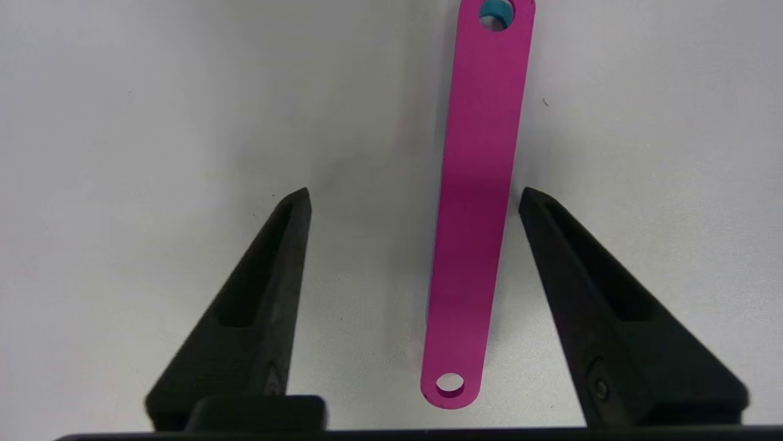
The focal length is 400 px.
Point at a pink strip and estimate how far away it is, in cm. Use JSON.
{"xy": [490, 52], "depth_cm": 10.4}
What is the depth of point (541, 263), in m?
0.107
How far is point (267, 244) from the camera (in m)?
0.096
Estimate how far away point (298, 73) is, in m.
0.126
